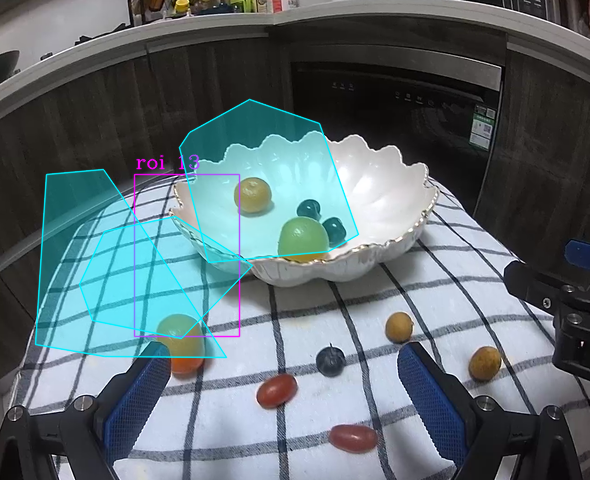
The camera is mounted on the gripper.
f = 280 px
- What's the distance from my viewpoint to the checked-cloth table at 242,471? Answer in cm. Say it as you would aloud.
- Thirteen centimetres
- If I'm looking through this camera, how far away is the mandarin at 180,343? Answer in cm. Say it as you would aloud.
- Seventeen centimetres
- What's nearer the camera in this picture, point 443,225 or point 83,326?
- Point 83,326
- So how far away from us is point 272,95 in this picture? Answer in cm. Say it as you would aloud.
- Eighty centimetres
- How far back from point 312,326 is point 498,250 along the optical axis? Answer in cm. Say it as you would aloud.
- Five centimetres
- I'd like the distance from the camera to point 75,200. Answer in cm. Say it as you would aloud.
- Fifty-five centimetres
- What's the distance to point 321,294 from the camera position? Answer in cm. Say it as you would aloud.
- Twenty-five centimetres
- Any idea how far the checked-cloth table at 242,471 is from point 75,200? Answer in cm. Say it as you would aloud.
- Seventy-one centimetres
